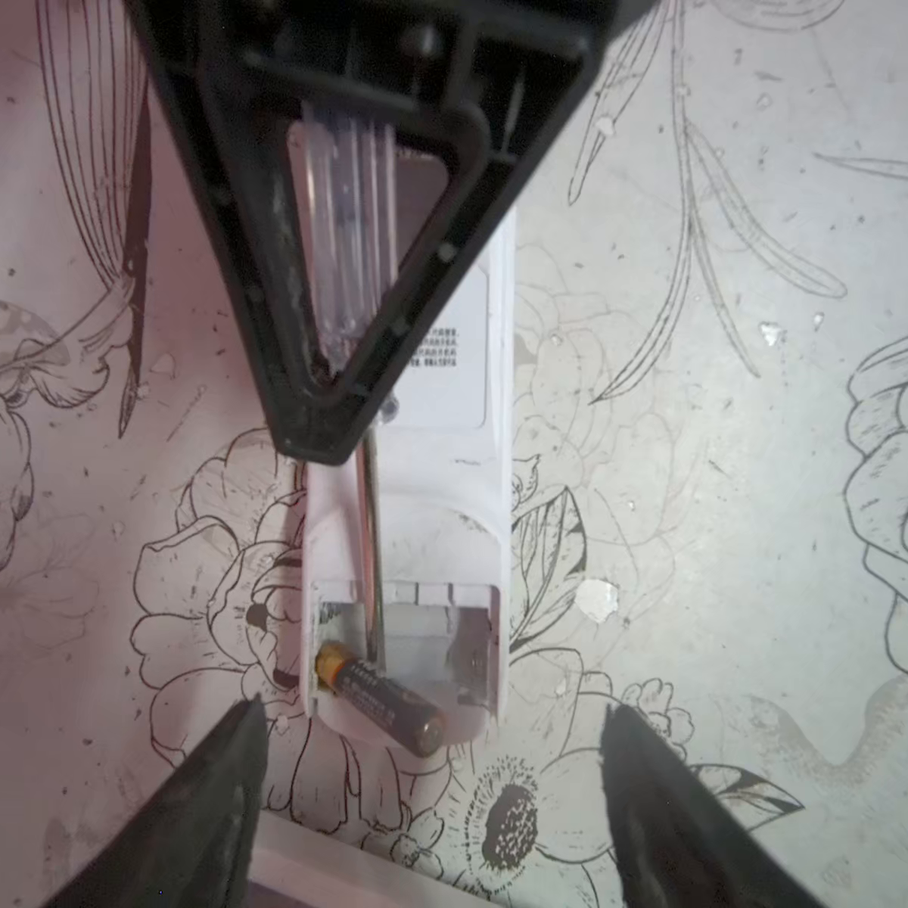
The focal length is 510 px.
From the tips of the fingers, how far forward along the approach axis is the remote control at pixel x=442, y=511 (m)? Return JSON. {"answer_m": 0.051}
